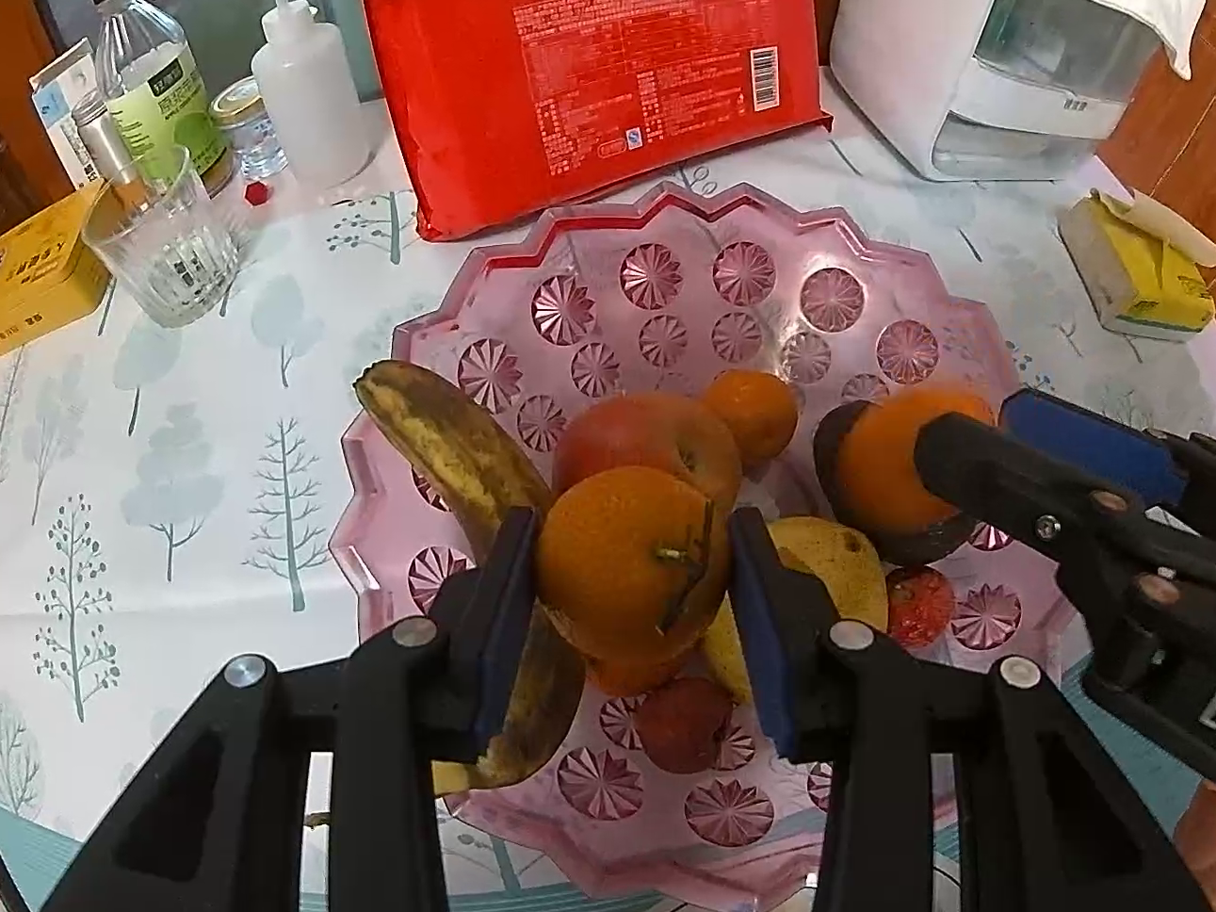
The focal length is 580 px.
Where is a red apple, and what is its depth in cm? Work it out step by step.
Pixel: (627, 427)
Edge pixels: (560, 438), (739, 453)
Apparent size = √((739 − 560)² + (453 − 438)²) = 180 px
Real size ≈ 6.5 cm
Depth = focal length × real size / apparent size = 580 × 6.5 / 180 = 20.9 cm
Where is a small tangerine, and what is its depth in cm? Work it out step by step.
Pixel: (754, 409)
Edge pixels: (732, 370), (784, 451)
Apparent size = √((784 − 732)² + (451 − 370)²) = 96 px
Real size ≈ 4.1 cm
Depth = focal length × real size / apparent size = 580 × 4.1 / 96 = 24.8 cm
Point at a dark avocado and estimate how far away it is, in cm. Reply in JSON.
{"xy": [831, 443], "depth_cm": 21.6}
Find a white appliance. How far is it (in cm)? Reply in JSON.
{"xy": [994, 4], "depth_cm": 23.5}
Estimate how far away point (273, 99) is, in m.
0.278
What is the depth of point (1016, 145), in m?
0.362
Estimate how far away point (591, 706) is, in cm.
17.6
